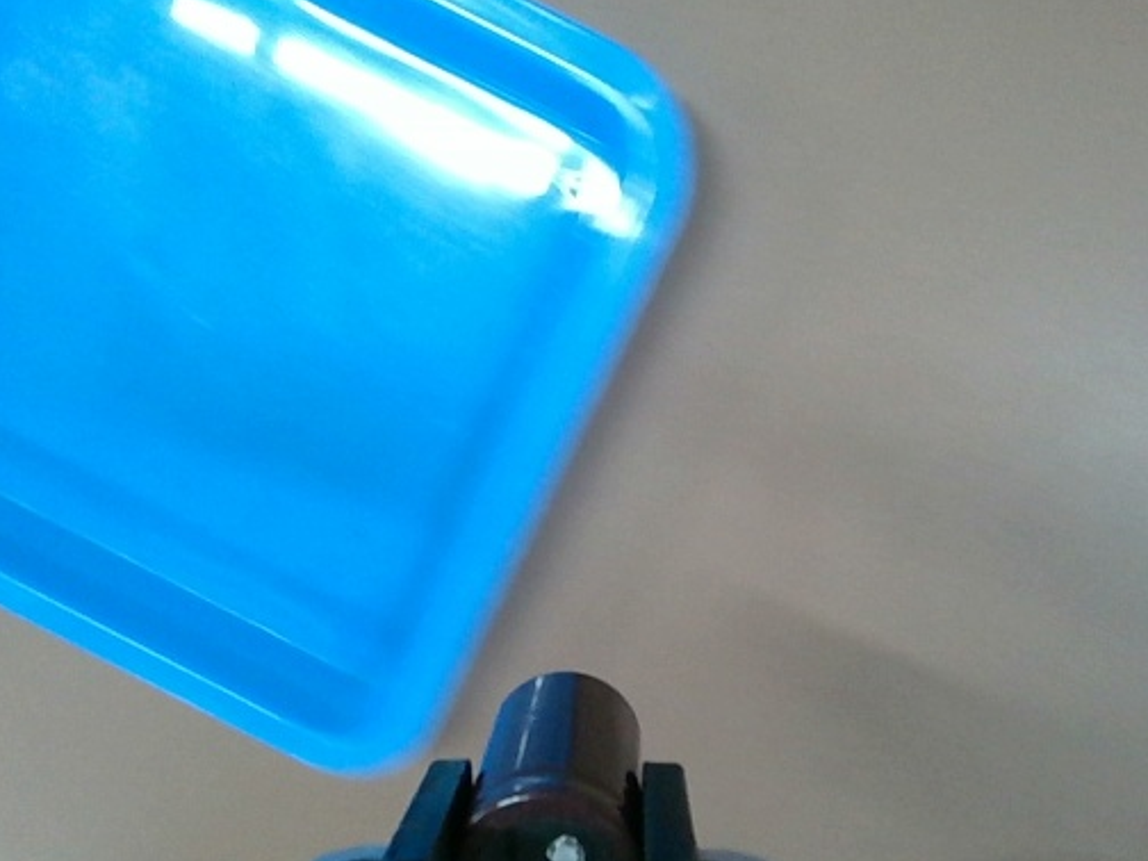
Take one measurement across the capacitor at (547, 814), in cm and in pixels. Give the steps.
True size ≈ 2.7 cm
Edges: (472, 814), (641, 814)
Size in pixels = 641 − 472 = 169 px
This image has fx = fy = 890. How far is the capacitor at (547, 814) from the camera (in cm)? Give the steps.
Depth = focal length × true size ÷ size in pixels = 890 × 2.7 ÷ 169 = 14.2 cm
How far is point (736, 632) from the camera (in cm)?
32.0
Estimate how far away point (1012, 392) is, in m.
0.288
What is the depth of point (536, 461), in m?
0.288
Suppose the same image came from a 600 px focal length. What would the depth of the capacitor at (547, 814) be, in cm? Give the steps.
Depth = focal length × true size ÷ size in pixels = 600 × 2.7 ÷ 169 = 9.6 cm
